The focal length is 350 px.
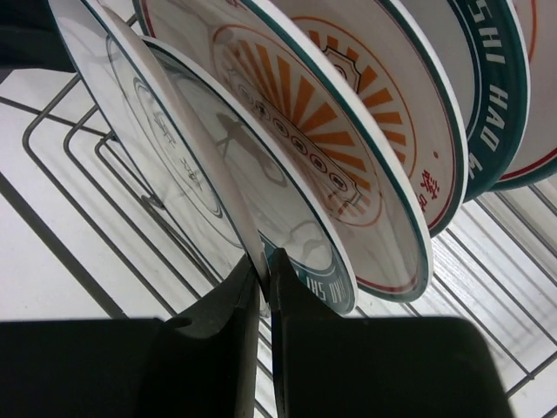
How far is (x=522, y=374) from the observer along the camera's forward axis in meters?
0.28

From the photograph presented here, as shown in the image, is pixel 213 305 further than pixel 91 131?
No

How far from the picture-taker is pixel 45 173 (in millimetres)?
298

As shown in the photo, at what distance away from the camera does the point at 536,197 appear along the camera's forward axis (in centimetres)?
27.3

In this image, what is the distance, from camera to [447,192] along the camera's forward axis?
137mm

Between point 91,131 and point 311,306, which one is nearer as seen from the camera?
point 311,306

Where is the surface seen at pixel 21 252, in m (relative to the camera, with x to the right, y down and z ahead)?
(-0.230, 0.036, 0.302)

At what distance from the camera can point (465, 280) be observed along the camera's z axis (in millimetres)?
279

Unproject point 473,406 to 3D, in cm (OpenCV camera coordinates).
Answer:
(1.6, 1.6, 2.9)

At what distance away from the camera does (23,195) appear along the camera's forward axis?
0.30 metres

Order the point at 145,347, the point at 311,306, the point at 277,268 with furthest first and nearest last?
1. the point at 277,268
2. the point at 311,306
3. the point at 145,347

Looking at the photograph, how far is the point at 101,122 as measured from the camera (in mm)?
294

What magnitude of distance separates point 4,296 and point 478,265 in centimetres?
41.0

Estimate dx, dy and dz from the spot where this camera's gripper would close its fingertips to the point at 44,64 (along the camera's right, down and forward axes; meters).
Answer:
(-0.129, -0.103, 0.045)

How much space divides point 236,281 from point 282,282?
14mm

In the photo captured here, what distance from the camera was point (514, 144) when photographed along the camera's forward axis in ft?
0.43

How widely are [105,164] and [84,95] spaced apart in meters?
0.06

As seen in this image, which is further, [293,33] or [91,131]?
[91,131]

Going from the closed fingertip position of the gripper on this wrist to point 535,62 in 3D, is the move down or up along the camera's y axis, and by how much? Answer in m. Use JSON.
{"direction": "up", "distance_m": 0.086}

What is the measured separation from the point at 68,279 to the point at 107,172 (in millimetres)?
100

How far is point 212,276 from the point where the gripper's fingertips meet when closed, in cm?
15.5

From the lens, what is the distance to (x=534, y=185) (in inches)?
10.76

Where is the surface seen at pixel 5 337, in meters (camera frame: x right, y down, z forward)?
(-0.026, 0.012, 0.033)

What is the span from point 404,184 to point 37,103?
328 millimetres

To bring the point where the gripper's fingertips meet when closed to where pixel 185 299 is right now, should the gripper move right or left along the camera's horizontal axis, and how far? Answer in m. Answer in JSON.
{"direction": "left", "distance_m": 0.076}

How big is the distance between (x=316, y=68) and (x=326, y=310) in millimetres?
59

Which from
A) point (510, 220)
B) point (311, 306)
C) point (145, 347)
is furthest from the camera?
point (510, 220)
